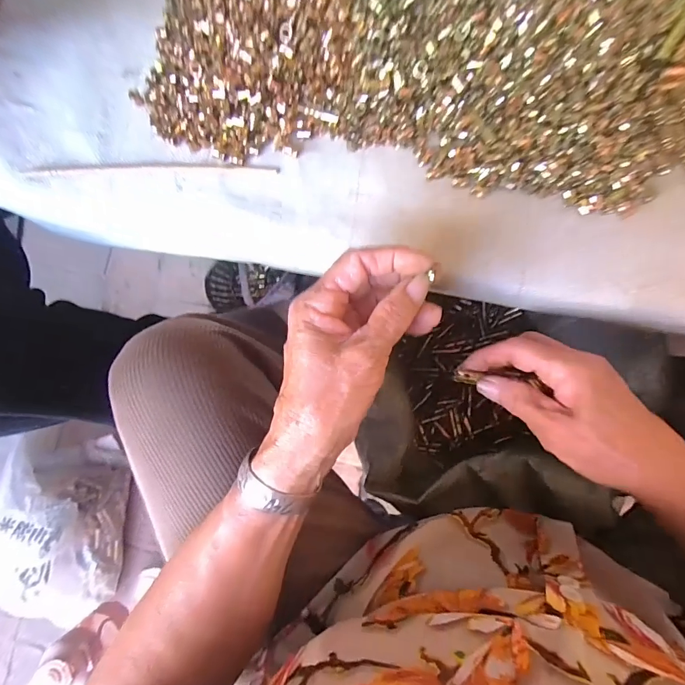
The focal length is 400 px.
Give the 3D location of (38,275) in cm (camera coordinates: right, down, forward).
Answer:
(-61.7, -13.7, 81.0)

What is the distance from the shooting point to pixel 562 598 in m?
0.24

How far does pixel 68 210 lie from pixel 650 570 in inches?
22.39

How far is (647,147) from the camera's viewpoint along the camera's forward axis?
29.3 centimetres

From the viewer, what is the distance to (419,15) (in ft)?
0.96

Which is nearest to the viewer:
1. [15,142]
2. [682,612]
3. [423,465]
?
[682,612]

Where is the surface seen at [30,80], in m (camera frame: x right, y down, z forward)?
(-0.282, -0.236, 0.360)

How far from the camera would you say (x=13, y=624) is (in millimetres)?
739

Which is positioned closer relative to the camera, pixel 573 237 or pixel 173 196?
pixel 573 237

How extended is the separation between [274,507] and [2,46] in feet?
1.56

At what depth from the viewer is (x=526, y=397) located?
10.80 inches

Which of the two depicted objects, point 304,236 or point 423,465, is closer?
point 304,236

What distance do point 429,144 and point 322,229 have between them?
10.7 centimetres

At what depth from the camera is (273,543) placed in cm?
24.4

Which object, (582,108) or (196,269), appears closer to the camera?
(582,108)

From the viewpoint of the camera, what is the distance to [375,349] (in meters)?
0.22

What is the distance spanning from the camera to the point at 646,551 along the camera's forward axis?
1.058 ft

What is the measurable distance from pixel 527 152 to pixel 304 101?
0.18 m

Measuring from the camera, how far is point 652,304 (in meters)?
0.28

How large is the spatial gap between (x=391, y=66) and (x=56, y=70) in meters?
0.30

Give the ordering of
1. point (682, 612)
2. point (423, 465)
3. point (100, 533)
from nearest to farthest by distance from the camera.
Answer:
point (682, 612) → point (423, 465) → point (100, 533)

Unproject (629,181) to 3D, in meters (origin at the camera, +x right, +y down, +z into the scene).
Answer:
(0.209, -0.117, 0.290)
